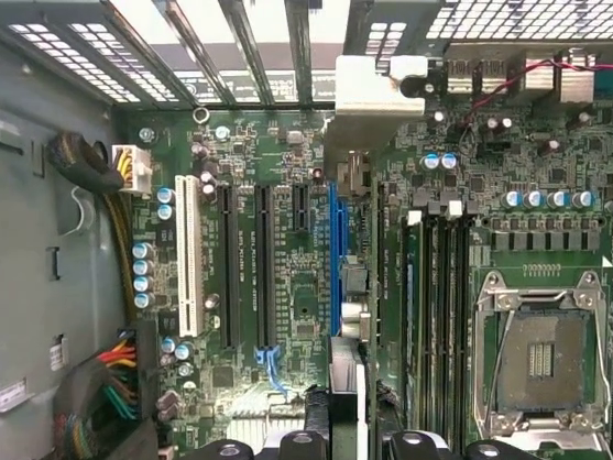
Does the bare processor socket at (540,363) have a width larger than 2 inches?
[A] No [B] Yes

[B]

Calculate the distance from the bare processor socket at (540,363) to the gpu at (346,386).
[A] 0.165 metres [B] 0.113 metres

[A]

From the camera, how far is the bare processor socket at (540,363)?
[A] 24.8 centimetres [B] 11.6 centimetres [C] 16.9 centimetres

[A]

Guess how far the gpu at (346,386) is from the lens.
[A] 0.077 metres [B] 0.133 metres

[B]

